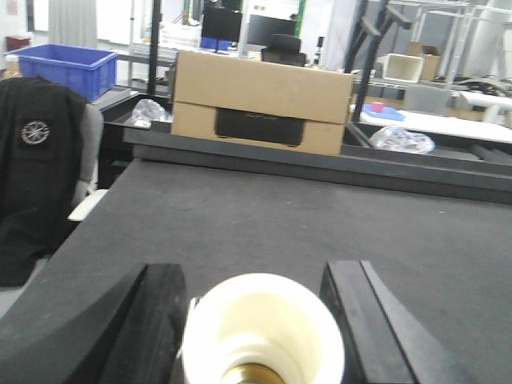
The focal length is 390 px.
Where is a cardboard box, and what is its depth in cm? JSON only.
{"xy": [230, 99], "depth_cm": 100.4}
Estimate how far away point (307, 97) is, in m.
1.012
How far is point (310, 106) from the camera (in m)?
1.020
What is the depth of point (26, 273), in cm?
102.6
